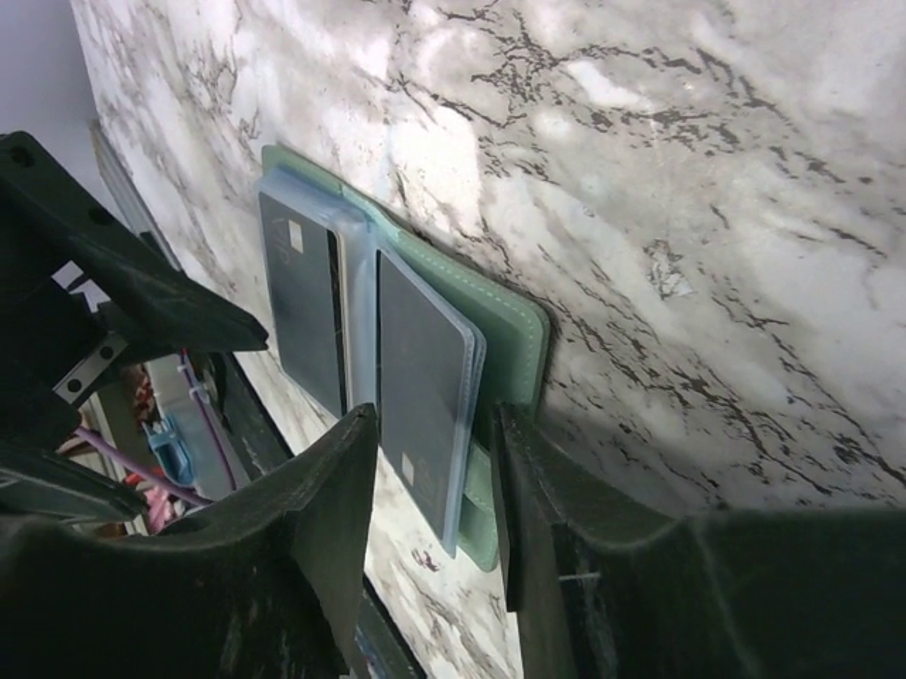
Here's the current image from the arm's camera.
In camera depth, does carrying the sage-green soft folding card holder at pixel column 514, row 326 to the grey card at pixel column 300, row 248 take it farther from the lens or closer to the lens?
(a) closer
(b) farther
(b)

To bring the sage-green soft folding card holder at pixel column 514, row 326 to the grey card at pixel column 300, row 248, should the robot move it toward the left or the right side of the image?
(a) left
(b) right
(a)

